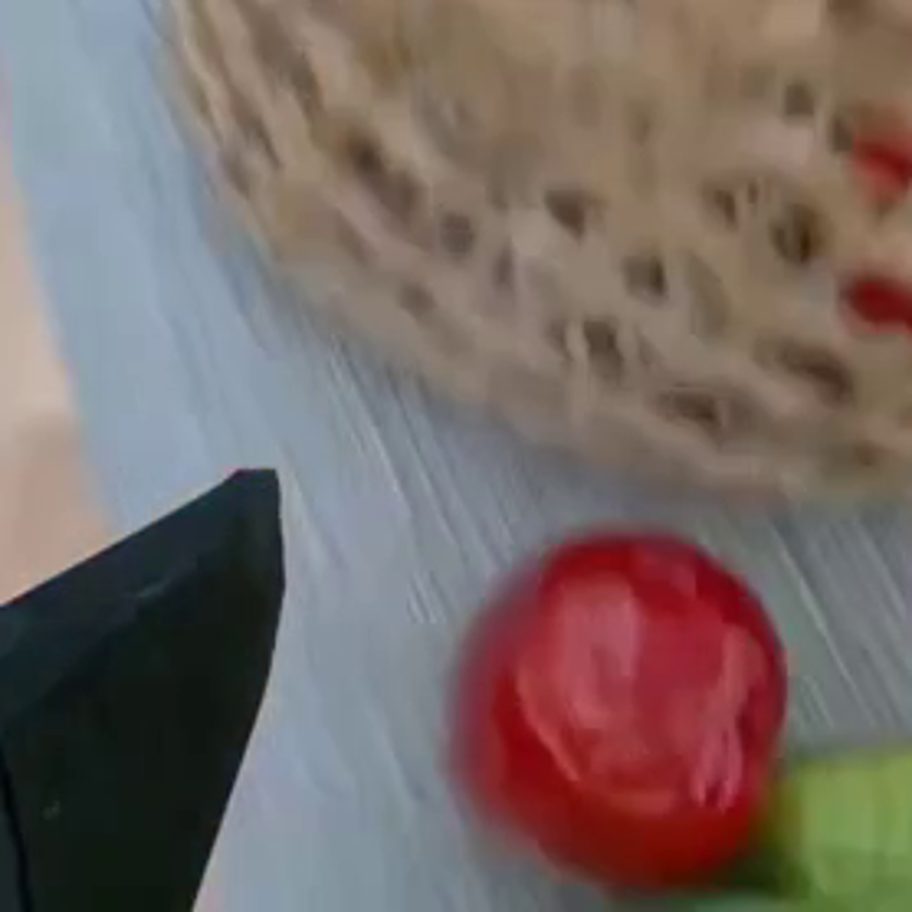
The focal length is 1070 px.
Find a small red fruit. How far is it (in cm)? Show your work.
Location: (621, 703)
Endpoints: (476, 649), (771, 760)
Apparent size = sqrt((771 - 476)^2 + (760 - 649)^2) = 315 px
Physical size ≈ 5.2 cm
Distance from the camera = focal length * physical size / apparent size = 1070 * 5.2 / 315 = 17.7 cm
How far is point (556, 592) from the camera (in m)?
0.18
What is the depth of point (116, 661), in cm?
7.0
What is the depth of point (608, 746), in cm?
16.8
